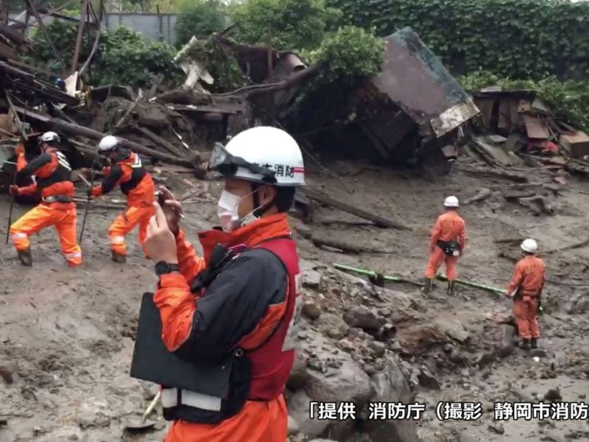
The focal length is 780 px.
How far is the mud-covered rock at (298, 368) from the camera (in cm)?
714.8
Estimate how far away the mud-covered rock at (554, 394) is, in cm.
921.1
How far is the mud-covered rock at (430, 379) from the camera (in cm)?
932.0
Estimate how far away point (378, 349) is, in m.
8.812
